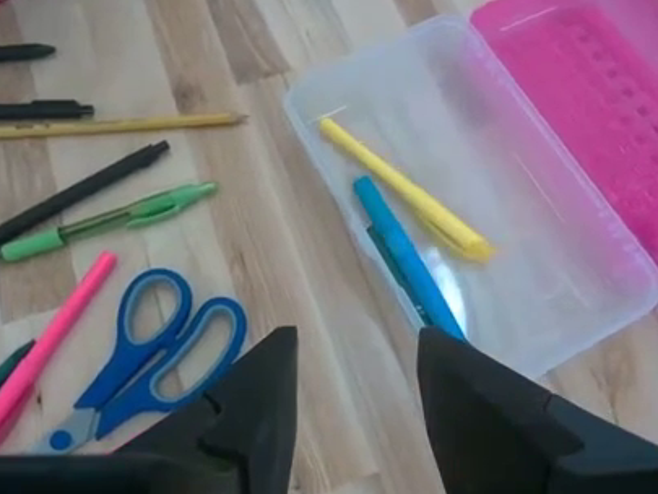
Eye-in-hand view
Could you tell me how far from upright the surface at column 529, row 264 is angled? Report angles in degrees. 88
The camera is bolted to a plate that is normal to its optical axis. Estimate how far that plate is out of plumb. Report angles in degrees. 70
